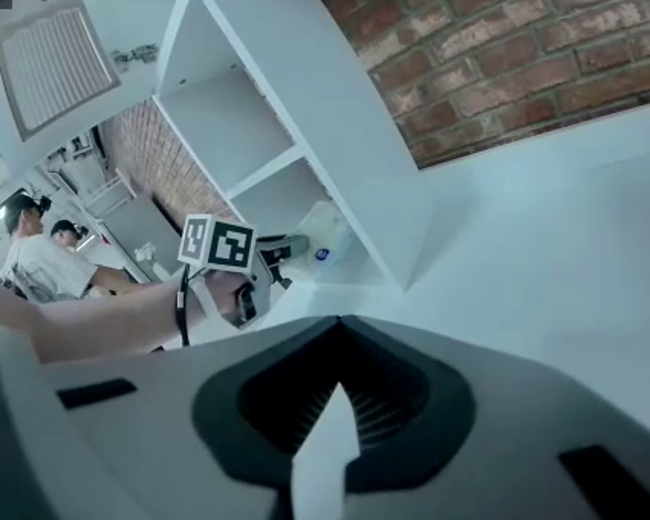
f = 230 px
> Give the depth of the pack at (x=314, y=230) relative to the camera. Answer in cm. A rough figure will do.
around 41 centimetres
> The spot at (x=149, y=147) and the spot at (x=510, y=247): which is further from the camera?
the spot at (x=149, y=147)
> Hey, which is nearer the camera, the spot at (x=427, y=68) or the spot at (x=415, y=106)?
the spot at (x=427, y=68)
> Find the distance between the spot at (x=191, y=208) and the camera. Answer in cm. A rough figure will do.
around 155 centimetres
> please estimate depth for the spot at (x=390, y=184)
Answer in cm. A rough figure will do.
around 33 centimetres
> How far into the scene is the spot at (x=245, y=216), counting from the camera? Answer in cm. A rough figure will do.
around 46 centimetres
> What's the as-the-crow-flies distance from the spot at (x=510, y=247) to the pack at (x=314, y=230)? Answer in cm. A rough figure will do.
around 31 centimetres
> How far is the spot at (x=191, y=208) located from the spot at (x=390, y=184)? Answer in cm. A rough figure will do.
around 164 centimetres
